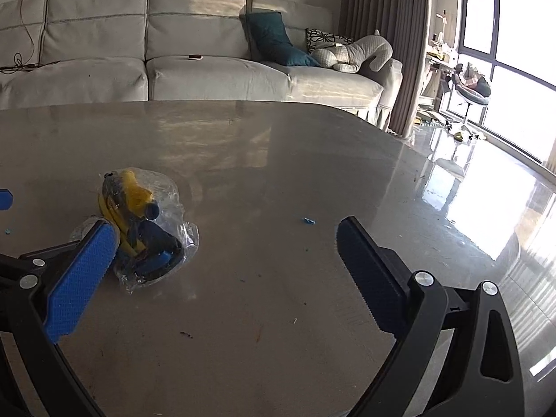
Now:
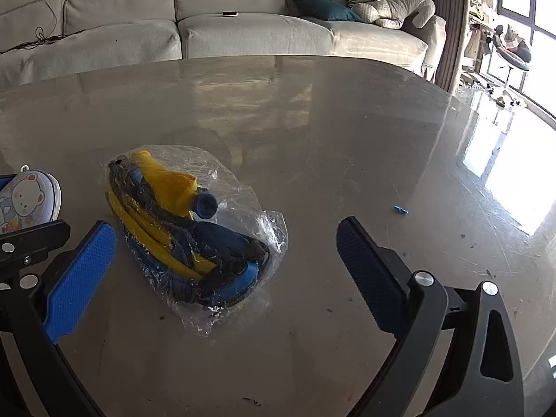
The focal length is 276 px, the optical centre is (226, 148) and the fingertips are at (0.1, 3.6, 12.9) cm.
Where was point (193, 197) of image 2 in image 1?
[147, 205]
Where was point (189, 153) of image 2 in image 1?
[157, 177]
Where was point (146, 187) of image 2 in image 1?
[122, 194]
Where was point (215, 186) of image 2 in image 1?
[167, 202]
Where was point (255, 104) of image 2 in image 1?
[216, 144]
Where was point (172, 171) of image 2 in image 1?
[140, 186]
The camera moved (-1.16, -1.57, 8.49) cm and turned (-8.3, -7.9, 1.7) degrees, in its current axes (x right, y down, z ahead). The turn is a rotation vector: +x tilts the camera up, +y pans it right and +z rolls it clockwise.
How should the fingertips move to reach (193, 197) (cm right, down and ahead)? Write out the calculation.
Match in image 1: (147, 205)
Lens distortion: too large to triangulate
Estimated depth ≈ 15.2 cm
Right of the camera = (x − centre x) × depth ÷ focal length = (193 − 226) × 15.2 ÷ 276 = -1.8 cm
Down from the camera = (y − centre y) × depth ÷ focal length = (197 − 148) × 15.2 ÷ 276 = 2.7 cm
From the fingertips = (right, down, depth) − fingertips = (-1.8, 2.7, 15.2) − (0.1, 3.6, 12.9) = (-1.9, -0.9, 2.3) cm
Between the fingers? no
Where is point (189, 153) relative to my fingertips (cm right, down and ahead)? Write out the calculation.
Match in image 1: (157, 177)
Lens distortion: too large to triangulate
Estimated depth ≈ 19.5 cm
Right of the camera = (x − centre x) × depth ÷ focal length = (189 − 226) × 19.5 ÷ 276 = -2.6 cm
Down from the camera = (y − centre y) × depth ÷ focal length = (153 − 148) × 19.5 ÷ 276 = 0.4 cm
From the fingertips = (right, down, depth) − fingertips = (-2.6, 0.4, 19.5) − (0.1, 3.6, 12.9) = (-2.7, -3.2, 6.6) cm
Between the fingers? no
